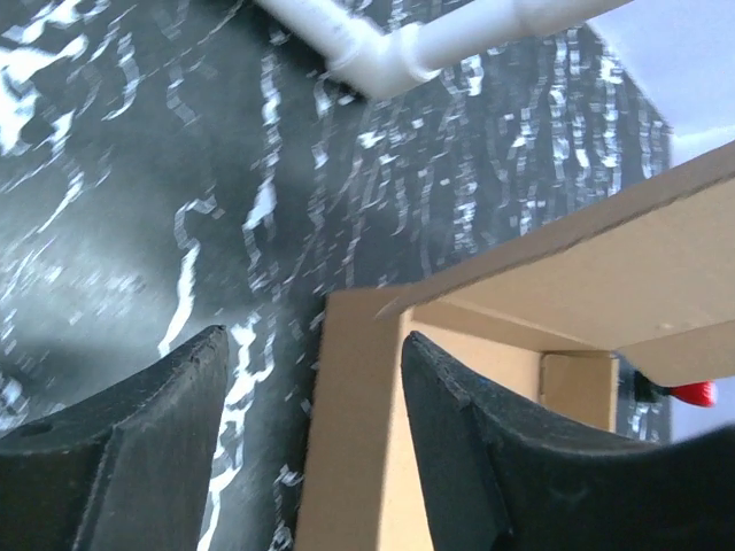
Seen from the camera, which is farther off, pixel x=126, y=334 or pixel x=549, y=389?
pixel x=549, y=389

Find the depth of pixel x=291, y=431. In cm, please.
26.7 centimetres

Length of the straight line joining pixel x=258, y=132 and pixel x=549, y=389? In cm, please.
34.3 centimetres

